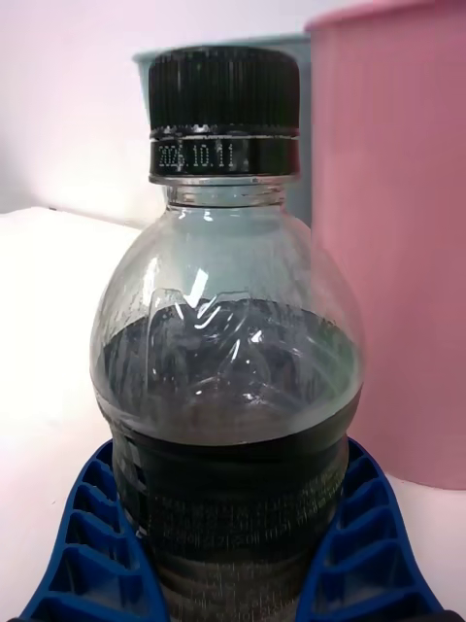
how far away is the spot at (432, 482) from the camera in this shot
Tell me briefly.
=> Roughly 21 cm from the viewpoint.
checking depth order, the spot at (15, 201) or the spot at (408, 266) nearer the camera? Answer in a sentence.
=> The spot at (408, 266) is the nearer one.
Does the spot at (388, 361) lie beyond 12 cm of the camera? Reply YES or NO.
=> YES
